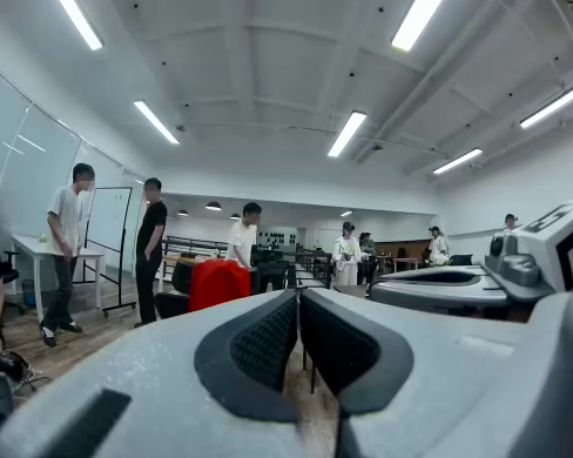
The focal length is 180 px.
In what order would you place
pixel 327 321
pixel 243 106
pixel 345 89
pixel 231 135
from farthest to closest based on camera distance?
pixel 231 135 → pixel 243 106 → pixel 345 89 → pixel 327 321

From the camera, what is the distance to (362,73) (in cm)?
196.3

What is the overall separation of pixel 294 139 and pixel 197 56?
2668mm

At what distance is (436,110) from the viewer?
2152 millimetres

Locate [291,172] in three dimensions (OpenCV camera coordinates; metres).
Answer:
(0.124, -1.430, 4.285)

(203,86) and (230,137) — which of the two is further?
(230,137)

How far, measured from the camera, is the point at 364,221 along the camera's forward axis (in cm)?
524.8

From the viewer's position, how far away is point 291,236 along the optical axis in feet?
17.65

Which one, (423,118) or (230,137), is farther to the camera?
(230,137)

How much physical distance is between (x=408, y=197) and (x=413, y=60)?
3799 millimetres

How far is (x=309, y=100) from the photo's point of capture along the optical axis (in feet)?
9.12

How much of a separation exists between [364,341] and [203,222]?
20.391ft

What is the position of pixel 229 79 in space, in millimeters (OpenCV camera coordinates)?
(-1033, -2521, 2339)

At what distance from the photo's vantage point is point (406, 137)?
309.5cm

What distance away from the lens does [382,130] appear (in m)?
2.97

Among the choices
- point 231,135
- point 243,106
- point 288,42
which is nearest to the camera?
point 288,42

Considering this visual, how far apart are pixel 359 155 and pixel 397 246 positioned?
11.689 ft

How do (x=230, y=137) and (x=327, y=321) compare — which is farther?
(x=230, y=137)

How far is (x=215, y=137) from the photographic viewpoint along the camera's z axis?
400.6cm

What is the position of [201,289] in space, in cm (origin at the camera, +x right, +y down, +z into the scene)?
(-26.6, 19.4, 53.0)

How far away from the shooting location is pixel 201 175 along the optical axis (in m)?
4.15

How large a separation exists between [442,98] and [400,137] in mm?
1318

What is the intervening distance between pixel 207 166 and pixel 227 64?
101.42 inches
